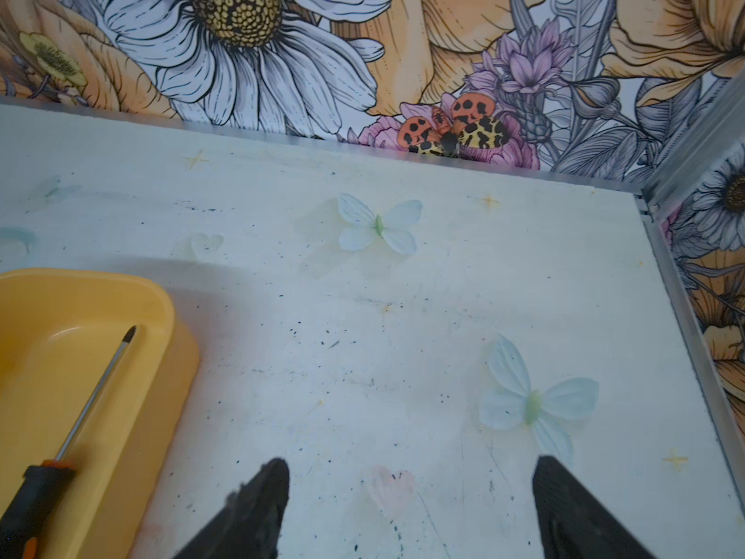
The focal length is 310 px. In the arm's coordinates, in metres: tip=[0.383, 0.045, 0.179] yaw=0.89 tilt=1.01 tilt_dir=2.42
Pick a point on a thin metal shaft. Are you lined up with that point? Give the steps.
Thin metal shaft: pixel (127, 338)
Where the gripper would land, going straight down: (397, 483)
Error right in the picture ≈ -0.238 m
Error up in the picture ≈ 0.105 m
Picture right, in the arm's axes = (cos(yaw), sin(yaw)) = (cos(0.89), sin(0.89)) = (0.629, 0.777)
Picture up, in the arm's axes = (-sin(yaw), cos(yaw)) = (-0.777, 0.629)
Move = error right × picture right + error up × picture up = -0.238 × (0.629, 0.777) + 0.105 × (-0.777, 0.629) = (-0.231, -0.119) m
New position = tip + move = (0.383, 0.045) + (-0.231, -0.119) = (0.152, -0.074) m
Length of the move = √((-0.231)² + (-0.119)²) = 0.260 m
Lined up (within 0.02 m)? 0.260 ≥ 0.02, so no
